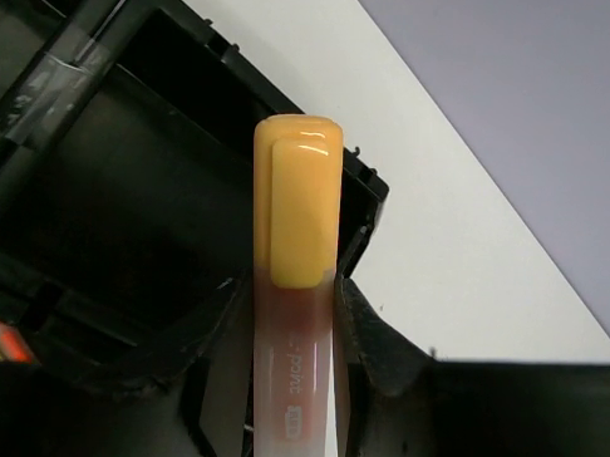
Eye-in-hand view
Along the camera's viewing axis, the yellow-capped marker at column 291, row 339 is 14.4 centimeters out.
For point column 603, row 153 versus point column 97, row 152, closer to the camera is point column 97, row 152.
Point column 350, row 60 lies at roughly 32.7 centimeters from the camera.
